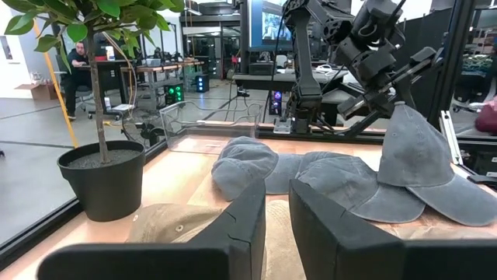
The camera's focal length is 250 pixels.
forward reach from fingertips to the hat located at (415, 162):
10.3 inches
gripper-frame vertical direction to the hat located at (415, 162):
down
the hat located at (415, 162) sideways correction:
9.7 inches right
